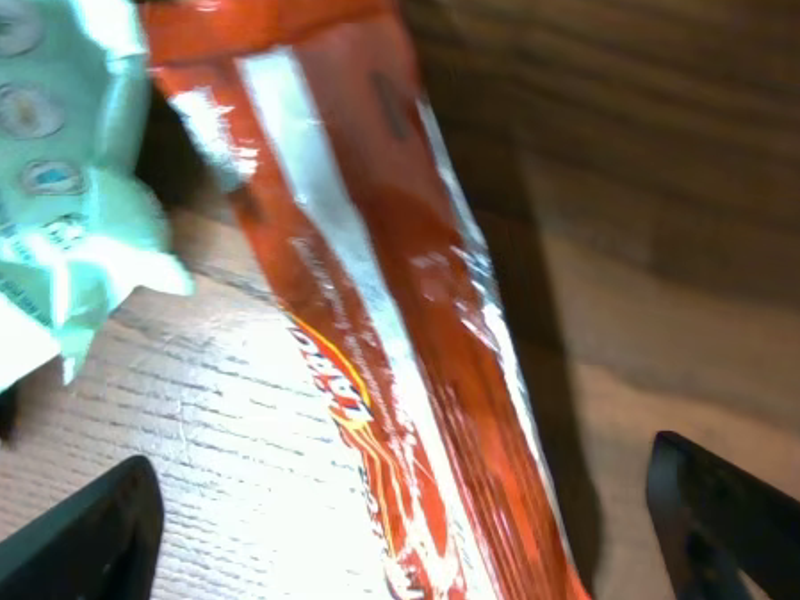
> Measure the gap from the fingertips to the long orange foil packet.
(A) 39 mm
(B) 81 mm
B
